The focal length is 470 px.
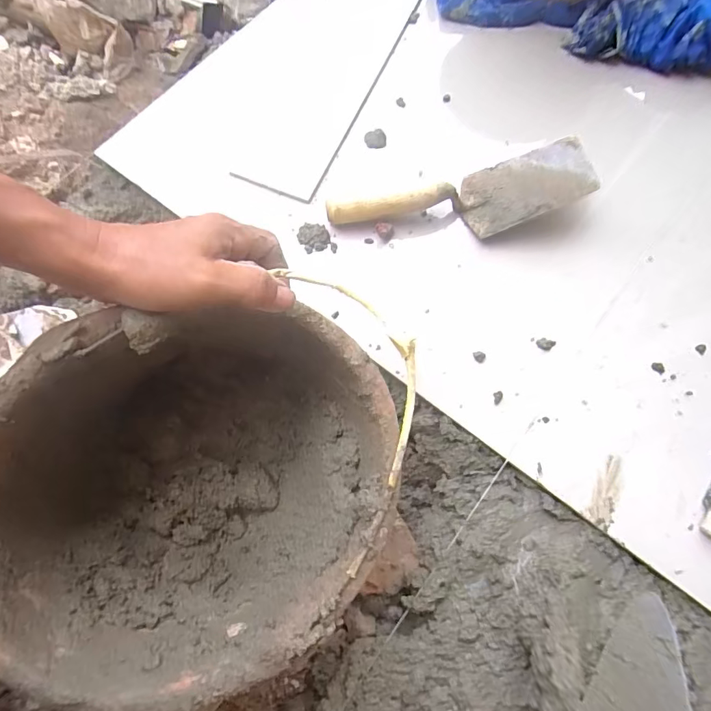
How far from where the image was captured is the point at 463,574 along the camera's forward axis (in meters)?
0.434

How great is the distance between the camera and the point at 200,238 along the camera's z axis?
0.270 m

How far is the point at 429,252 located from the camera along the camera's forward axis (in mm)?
533

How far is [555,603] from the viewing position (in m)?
0.403

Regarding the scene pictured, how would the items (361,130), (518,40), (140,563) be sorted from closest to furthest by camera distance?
(140,563) < (361,130) < (518,40)

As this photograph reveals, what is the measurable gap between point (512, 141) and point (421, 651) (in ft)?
2.289

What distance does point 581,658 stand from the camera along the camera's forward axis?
325mm

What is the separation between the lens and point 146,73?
76.9cm

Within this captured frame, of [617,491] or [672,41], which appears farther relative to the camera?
[672,41]

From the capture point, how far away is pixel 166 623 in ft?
1.150

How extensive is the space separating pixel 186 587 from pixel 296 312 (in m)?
0.245

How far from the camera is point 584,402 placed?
484 millimetres

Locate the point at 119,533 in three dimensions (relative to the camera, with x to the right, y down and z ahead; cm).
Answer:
(-19.7, 14.9, 39.1)

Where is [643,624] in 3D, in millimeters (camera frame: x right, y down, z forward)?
(185, 173, 301)

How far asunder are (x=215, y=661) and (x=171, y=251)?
0.265m

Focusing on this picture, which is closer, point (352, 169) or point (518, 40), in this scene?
point (352, 169)

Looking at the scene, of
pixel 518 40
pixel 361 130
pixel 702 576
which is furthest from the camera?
pixel 518 40

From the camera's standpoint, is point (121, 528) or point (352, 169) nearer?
point (121, 528)

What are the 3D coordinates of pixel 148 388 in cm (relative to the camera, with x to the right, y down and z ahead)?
(-19.1, 3.1, 43.2)

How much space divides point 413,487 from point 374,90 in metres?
0.492

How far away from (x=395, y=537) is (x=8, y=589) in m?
0.305

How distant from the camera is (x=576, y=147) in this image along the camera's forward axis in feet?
1.691

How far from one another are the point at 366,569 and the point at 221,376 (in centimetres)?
21.9
